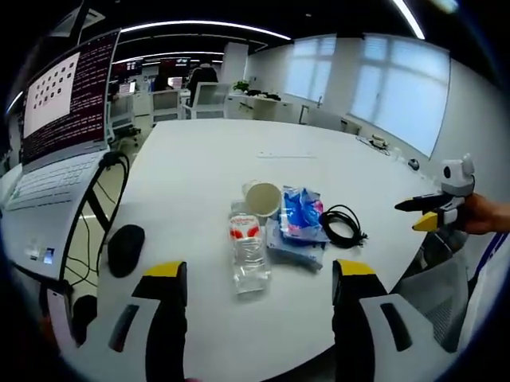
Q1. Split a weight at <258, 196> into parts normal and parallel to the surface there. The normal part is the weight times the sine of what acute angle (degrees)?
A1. Around 20°

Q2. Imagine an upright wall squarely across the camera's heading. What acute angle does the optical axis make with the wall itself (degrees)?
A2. Around 55°

